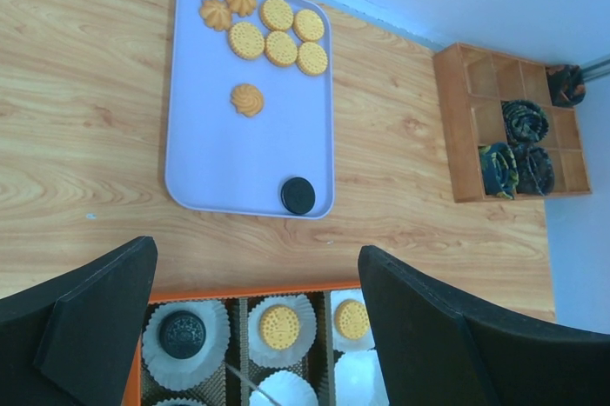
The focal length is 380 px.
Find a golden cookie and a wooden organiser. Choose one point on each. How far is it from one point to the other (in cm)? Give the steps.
Golden cookie: at (278, 322), depth ≈ 42.4 cm
Wooden organiser: at (485, 77), depth ≈ 65.2 cm
Difference across the image ≈ 51.9 cm
Depth difference = 65.2 − 42.4 = 22.8 cm
Straight-line distance = √(difference across the image² + depth difference²) = √(51.9² + 22.8²) = 56.7 cm
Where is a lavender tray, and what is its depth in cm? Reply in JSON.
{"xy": [237, 154], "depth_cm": 44.9}
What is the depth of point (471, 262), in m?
0.613
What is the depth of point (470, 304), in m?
0.084
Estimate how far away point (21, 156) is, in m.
0.351
